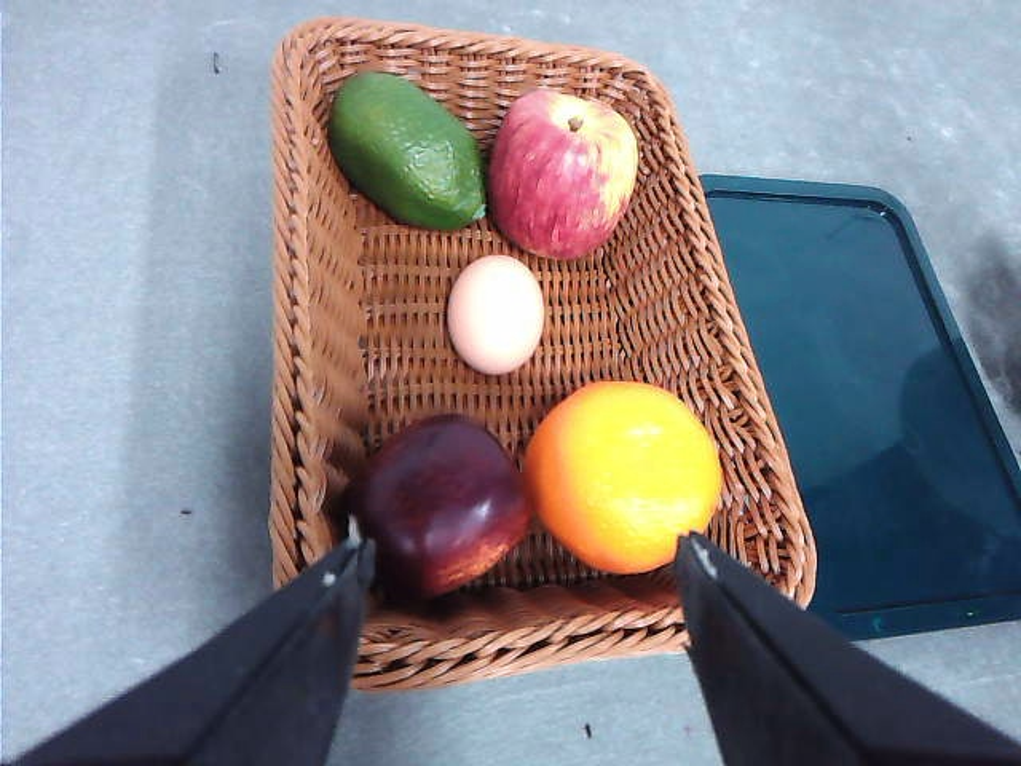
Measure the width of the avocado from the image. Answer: roughly 5.4 centimeters
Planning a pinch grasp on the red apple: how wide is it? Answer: roughly 6.9 centimeters
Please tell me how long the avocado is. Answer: roughly 8.5 centimeters
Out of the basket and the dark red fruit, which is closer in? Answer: the dark red fruit
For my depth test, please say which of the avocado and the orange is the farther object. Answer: the avocado
